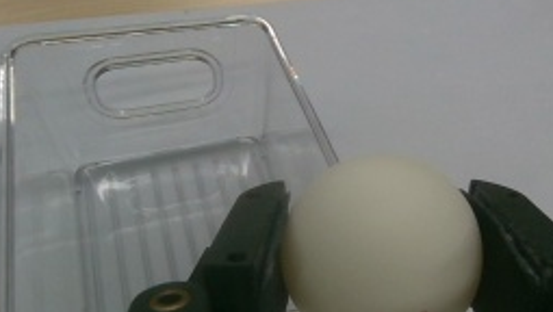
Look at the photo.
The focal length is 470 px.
What's the range from the camera to pixel (70, 167)?
1) 15.0cm 2) 23.9cm
=> 2
How distant is pixel (345, 219) from pixel (532, 135)?
1) 25.4cm 2) 47.9cm
=> 1
Give me the range from the camera to pixel (135, 250).
1) 21.6cm 2) 3.4cm 3) 11.7cm 4) 6.3cm
=> 1
Could you estimate how far pixel (211, 50) is from the camera?
1) 9.8cm 2) 21.3cm
=> 2
